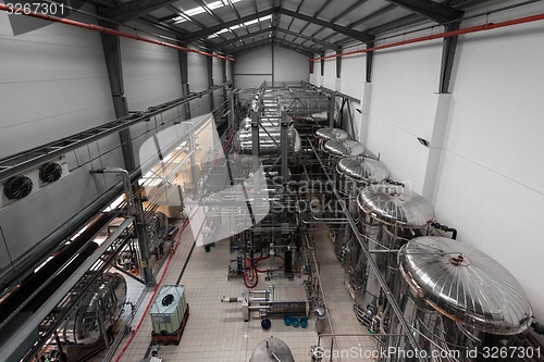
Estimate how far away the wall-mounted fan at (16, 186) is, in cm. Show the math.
Endpoints: (3, 187), (33, 187)
Real span ~ 37.8 cm
Span in pixels = 33 - 3 = 30 px
Focal length ~ 290 px
Distance from the camera = focal length * real span / span in pixels = 290 * 37.8 / 30 = 365.4 cm
